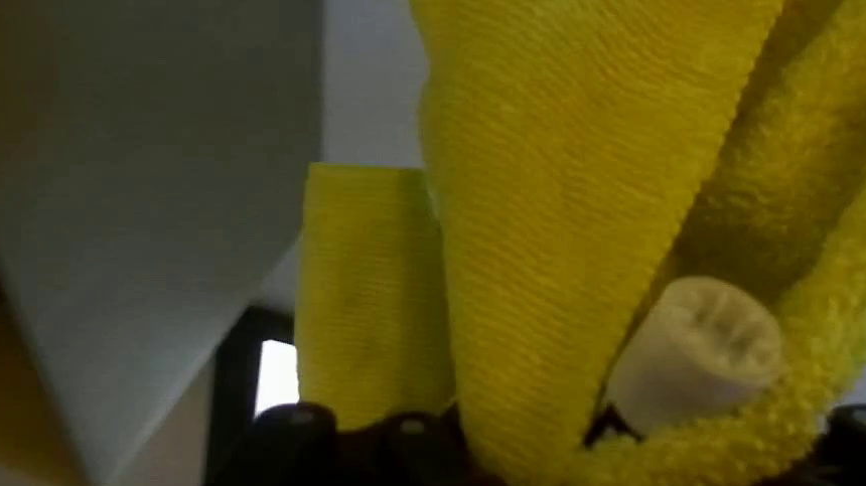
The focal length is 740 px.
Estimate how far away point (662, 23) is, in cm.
12.5
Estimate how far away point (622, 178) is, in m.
0.125
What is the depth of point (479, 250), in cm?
12.9
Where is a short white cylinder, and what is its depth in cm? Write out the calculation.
Location: (695, 353)
Edges: (654, 431), (748, 294)
Size in the image = √((748 − 654)² + (431 − 294)²) = 166 px
Actual size ≈ 2.7 cm
Depth = focal length × actual size ÷ size in the image = 740 × 2.7 ÷ 166 = 12.0 cm
